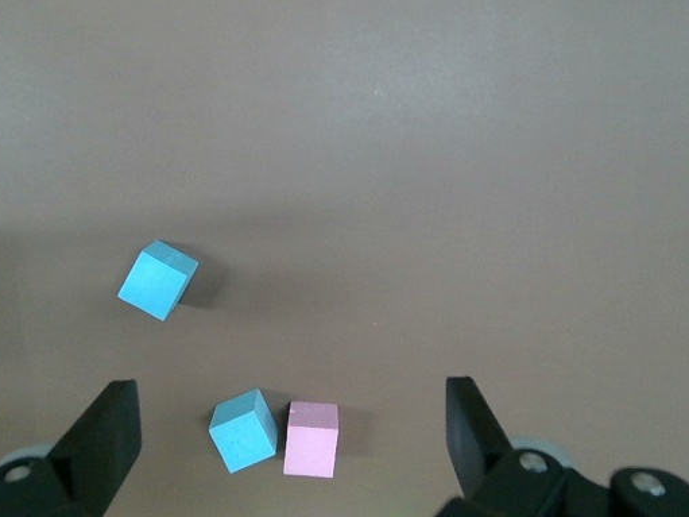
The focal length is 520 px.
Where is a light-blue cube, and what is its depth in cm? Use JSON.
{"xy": [161, 273], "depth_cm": 57.9}
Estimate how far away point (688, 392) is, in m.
0.67
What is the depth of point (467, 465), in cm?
12.4
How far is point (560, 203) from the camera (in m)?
0.63
